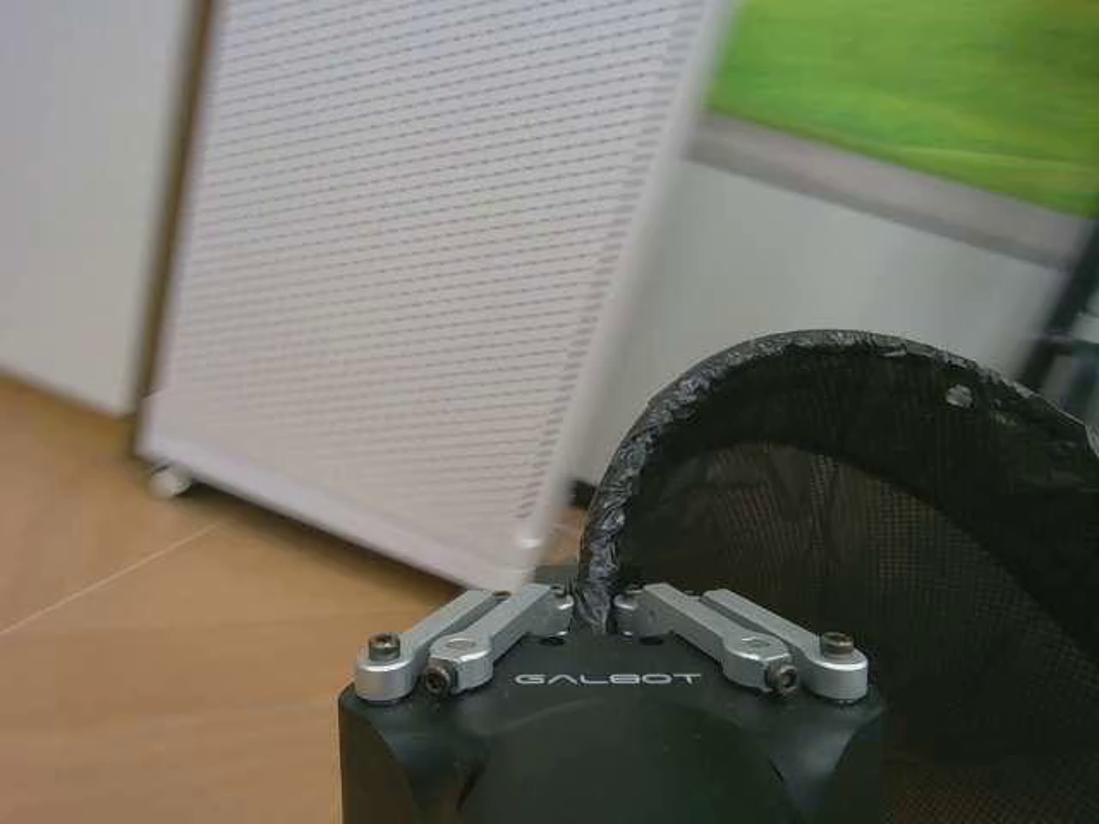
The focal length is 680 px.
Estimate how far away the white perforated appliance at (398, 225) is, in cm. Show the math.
Physical span ≈ 52.7 cm
Endpoints: (189, 153), (622, 302)
Span in the image = √((622 − 189)² + (302 − 153)²) = 458 px
Depth = focal length × physical span ÷ span in the image = 680 × 52.7 ÷ 458 = 78.2 cm
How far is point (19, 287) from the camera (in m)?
0.882
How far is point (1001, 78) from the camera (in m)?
0.949
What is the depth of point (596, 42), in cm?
65.3
